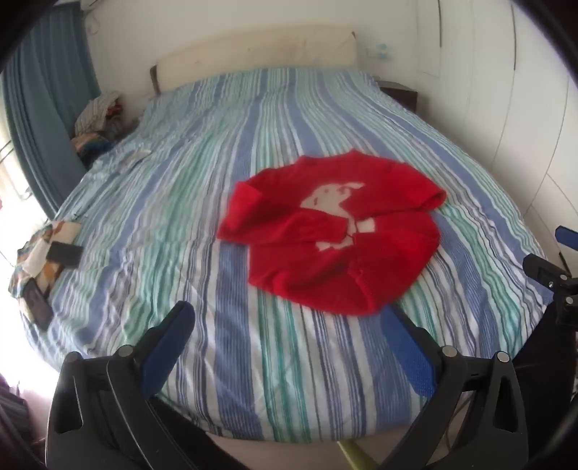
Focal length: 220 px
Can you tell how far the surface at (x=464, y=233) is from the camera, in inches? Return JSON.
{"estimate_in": 14.0}
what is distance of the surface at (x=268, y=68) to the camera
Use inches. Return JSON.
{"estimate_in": 52.1}
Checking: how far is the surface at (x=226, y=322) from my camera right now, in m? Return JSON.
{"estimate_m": 0.331}
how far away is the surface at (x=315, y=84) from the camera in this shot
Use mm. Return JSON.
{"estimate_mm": 1398}
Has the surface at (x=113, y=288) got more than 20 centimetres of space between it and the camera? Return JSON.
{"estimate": true}
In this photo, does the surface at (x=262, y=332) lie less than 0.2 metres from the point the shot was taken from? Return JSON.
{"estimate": false}
